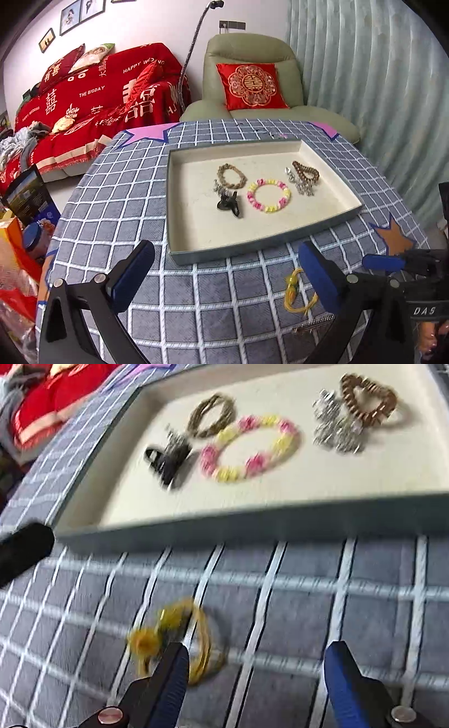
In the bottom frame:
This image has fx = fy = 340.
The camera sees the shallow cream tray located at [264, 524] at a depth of 176 mm.
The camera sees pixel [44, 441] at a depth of 1469 mm.
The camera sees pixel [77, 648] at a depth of 214 mm.
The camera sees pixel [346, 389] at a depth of 217 mm.
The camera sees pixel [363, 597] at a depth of 151 mm.
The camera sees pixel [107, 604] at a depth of 222 mm.
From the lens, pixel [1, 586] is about 114 mm away.
